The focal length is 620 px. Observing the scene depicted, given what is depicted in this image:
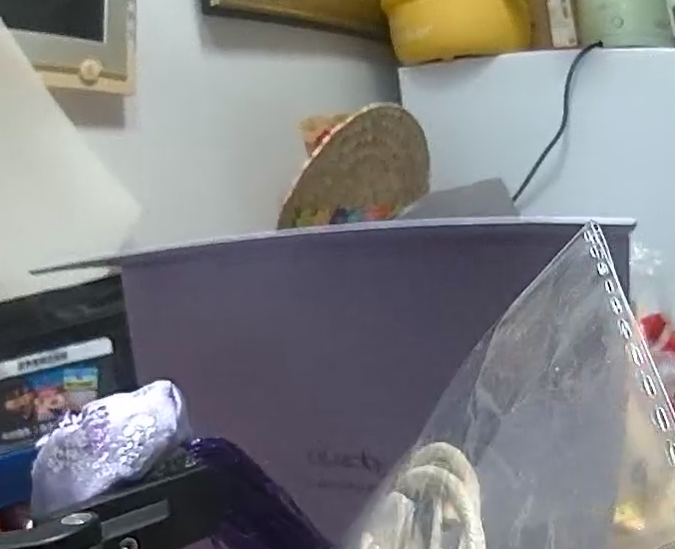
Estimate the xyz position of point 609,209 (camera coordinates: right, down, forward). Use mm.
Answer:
(379, -108, 811)

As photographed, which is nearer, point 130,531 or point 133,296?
point 130,531

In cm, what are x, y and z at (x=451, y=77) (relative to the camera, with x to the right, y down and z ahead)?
(16.6, -30.4, 89.0)

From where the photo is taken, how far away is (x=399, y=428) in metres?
0.233

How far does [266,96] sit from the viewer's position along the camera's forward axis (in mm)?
794

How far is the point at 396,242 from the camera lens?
8.77 inches

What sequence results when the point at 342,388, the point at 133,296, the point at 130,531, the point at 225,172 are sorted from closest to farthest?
the point at 130,531 → the point at 342,388 → the point at 133,296 → the point at 225,172

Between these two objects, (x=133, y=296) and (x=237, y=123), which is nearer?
(x=133, y=296)

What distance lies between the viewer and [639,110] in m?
0.761

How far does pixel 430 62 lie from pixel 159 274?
74.3 centimetres

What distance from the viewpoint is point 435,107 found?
912 millimetres

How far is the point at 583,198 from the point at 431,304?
694mm

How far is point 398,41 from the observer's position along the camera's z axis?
0.913 metres

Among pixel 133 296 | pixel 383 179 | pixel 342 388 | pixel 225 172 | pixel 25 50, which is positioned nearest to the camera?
pixel 342 388

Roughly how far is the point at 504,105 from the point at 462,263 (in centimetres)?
71.8

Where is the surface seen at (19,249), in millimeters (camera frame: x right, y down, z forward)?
(-258, -33, 458)

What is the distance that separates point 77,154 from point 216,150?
0.218 meters

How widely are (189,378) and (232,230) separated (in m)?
0.475

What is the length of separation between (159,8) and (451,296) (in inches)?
22.53

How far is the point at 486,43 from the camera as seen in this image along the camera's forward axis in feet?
2.763

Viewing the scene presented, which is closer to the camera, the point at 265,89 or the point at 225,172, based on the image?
the point at 225,172

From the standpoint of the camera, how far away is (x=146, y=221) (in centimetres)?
62.0

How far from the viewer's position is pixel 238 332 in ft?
0.847
